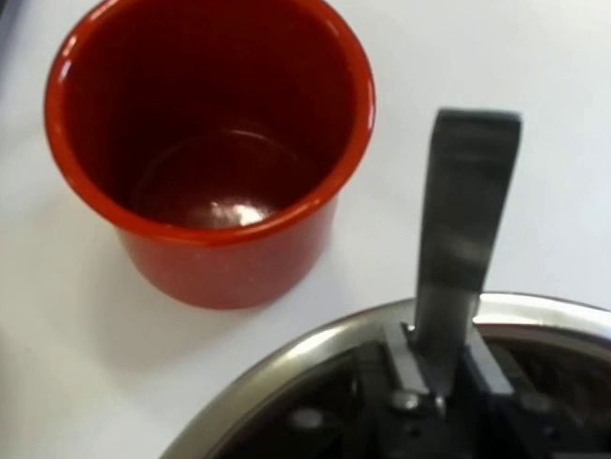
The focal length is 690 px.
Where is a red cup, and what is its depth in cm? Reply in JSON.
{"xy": [210, 86], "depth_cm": 24.7}
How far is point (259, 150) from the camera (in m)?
0.276
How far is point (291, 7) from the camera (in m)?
0.204
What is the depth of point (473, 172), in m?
0.129
